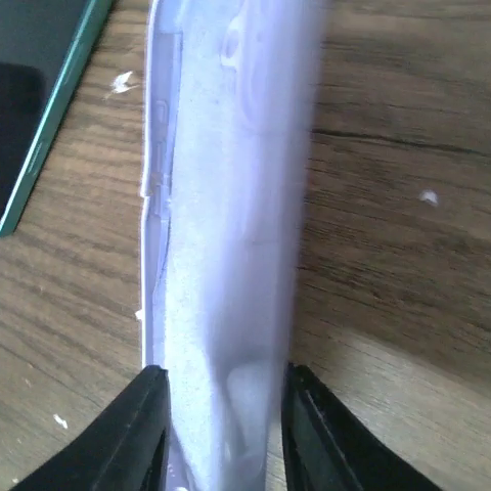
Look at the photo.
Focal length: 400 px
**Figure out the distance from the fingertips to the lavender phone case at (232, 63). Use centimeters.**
9

